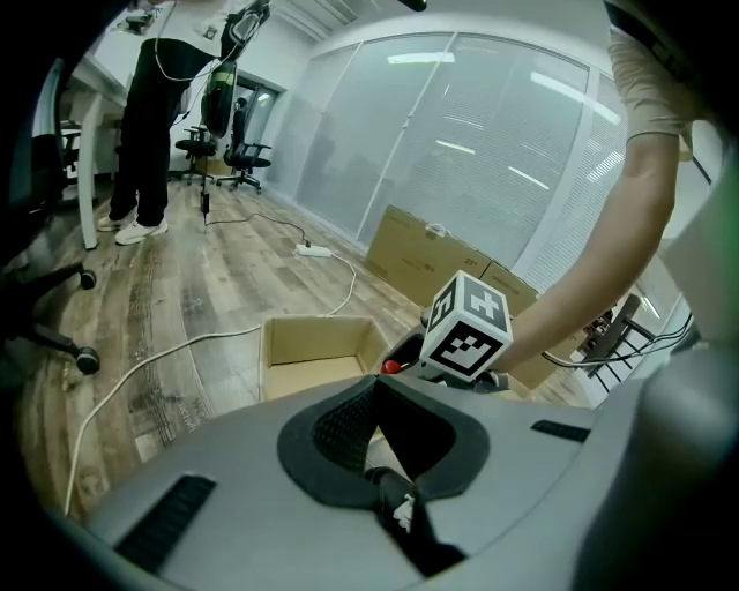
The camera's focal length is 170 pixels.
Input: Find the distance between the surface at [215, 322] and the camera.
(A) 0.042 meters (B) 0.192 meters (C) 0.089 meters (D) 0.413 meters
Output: D
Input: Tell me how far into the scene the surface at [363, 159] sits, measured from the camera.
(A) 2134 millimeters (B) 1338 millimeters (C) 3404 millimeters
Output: B
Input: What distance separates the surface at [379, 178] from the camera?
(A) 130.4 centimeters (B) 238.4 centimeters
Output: A
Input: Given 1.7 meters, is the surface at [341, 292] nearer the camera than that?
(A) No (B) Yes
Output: B
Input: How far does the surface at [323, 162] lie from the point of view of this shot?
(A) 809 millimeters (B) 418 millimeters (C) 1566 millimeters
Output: C
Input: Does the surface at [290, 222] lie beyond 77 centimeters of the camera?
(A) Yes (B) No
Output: A
